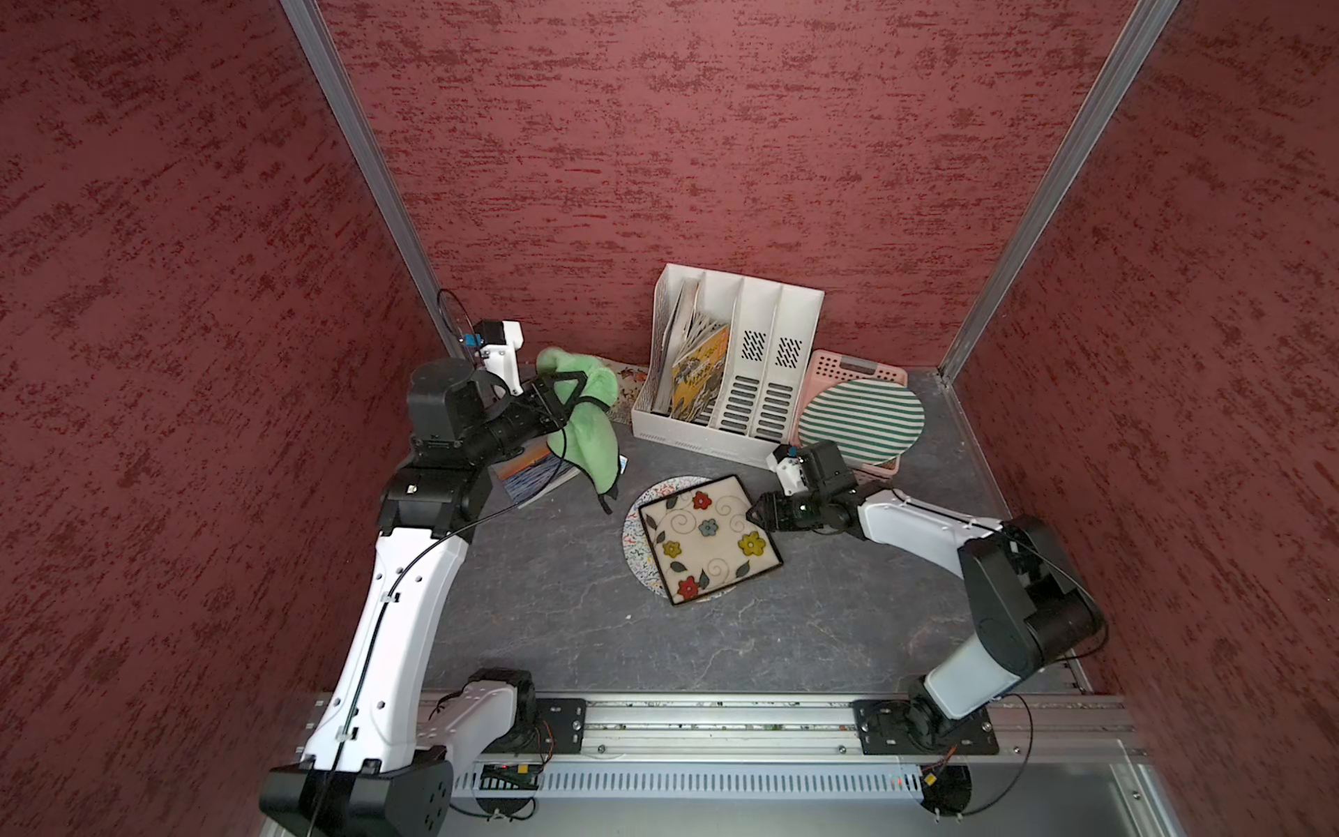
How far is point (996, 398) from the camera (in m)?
1.090
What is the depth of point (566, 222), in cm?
96.9
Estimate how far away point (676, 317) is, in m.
0.980
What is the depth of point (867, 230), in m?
0.988
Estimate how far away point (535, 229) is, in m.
0.984
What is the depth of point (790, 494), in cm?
85.3
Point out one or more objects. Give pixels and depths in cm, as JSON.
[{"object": "round colourful squiggle plate", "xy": [639, 552], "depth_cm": 92.5}, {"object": "yellow magazine in organizer", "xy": [694, 377], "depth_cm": 101.1}]
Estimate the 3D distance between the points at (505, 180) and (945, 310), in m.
0.959
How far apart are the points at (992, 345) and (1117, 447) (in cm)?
38.3
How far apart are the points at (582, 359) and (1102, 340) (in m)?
0.826
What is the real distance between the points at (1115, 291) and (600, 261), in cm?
89.6
